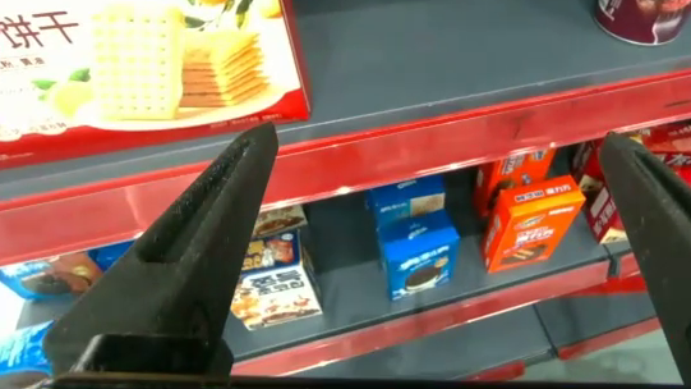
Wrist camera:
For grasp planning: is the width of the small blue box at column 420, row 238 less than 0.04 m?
No
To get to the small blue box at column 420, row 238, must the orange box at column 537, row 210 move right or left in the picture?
Left
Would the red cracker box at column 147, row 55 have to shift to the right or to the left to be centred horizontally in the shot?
Right
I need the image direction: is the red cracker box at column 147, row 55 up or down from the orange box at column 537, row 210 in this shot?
Up
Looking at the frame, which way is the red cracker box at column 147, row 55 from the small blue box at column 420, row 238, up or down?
Up
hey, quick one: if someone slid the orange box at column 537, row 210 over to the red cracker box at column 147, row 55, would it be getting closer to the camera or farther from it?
Closer
